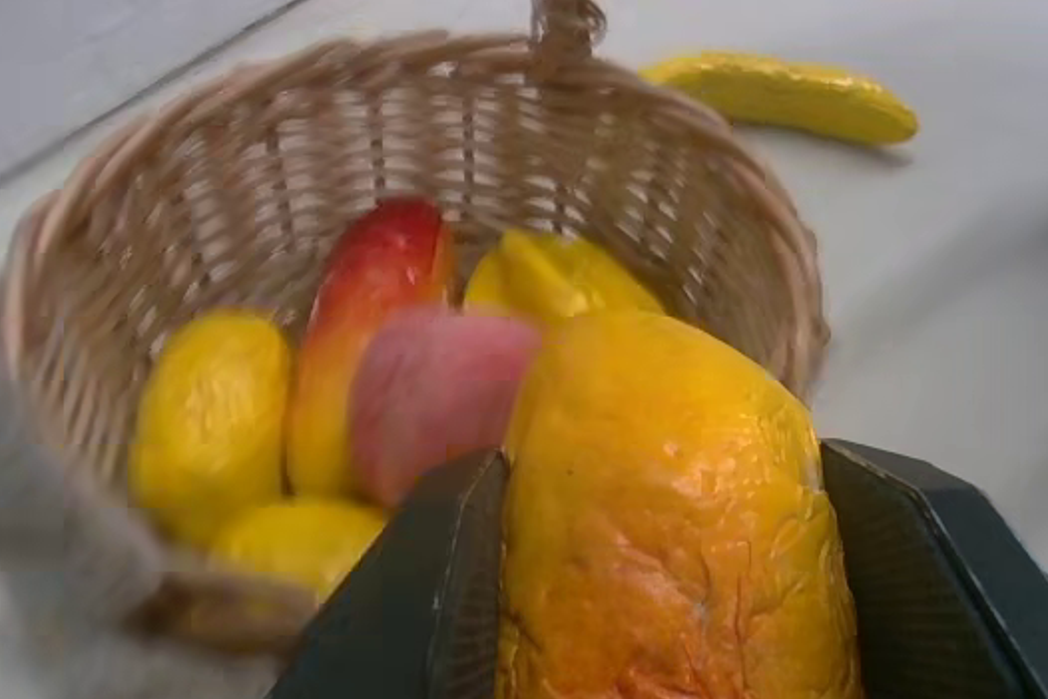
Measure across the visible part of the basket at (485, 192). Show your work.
Actual size ≈ 19.4 cm
Edge pixels: (8, 264), (749, 153)
Size in the image = √((749 − 8)² + (264 − 153)²) = 749 px
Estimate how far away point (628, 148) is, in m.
0.253
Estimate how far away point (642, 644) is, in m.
0.075
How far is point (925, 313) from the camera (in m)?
0.318
